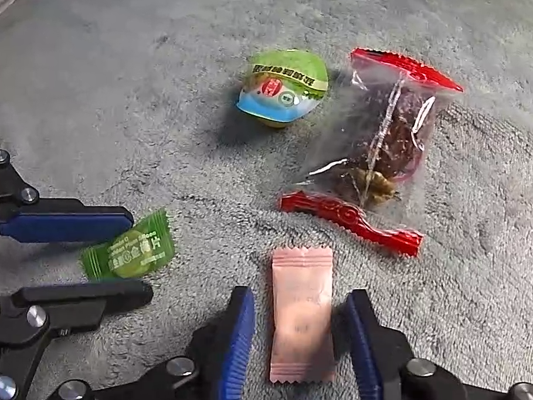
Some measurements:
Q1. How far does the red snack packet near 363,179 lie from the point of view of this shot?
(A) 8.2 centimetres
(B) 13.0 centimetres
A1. B

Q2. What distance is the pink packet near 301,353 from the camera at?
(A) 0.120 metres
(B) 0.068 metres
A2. A

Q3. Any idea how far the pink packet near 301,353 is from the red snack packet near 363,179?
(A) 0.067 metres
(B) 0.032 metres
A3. A

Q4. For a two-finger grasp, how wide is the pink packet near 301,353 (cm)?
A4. 2.0 centimetres.

